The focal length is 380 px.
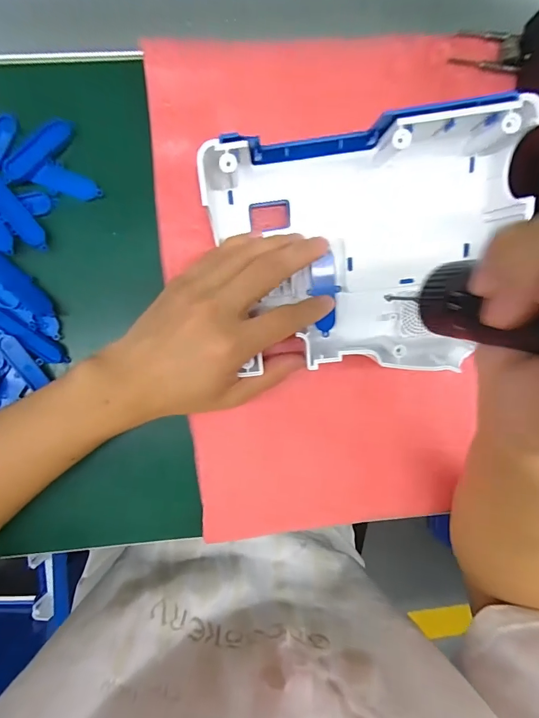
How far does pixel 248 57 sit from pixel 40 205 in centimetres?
17.0

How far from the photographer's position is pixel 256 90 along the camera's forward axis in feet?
0.937

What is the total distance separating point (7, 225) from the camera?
0.840 feet

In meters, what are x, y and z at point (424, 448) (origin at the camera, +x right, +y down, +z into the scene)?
(0.118, 0.072, 0.297)

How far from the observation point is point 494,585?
0.266m

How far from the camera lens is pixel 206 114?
276 millimetres

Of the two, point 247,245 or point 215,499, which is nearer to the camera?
point 247,245

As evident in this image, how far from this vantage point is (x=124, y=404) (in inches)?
9.15

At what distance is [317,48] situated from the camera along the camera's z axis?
290 millimetres

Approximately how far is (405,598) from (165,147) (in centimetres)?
57.7

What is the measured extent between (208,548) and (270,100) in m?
0.381

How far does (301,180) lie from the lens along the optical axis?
268 millimetres

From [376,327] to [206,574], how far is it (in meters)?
0.254

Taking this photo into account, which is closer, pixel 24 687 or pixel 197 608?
pixel 24 687

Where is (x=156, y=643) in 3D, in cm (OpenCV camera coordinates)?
(-7.9, 20.1, 24.0)

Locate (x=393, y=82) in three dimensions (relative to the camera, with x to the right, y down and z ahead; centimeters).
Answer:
(8.4, -18.7, 29.7)

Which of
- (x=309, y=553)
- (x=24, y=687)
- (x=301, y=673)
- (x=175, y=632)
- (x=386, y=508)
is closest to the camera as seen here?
(x=24, y=687)

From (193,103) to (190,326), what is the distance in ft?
0.512

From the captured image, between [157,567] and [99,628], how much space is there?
0.101 meters

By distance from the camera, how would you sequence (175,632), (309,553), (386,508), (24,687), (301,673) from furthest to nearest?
(309,553)
(386,508)
(175,632)
(301,673)
(24,687)

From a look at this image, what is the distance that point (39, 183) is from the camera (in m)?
0.262

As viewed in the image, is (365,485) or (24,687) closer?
(24,687)

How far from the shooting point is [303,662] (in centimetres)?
23.5
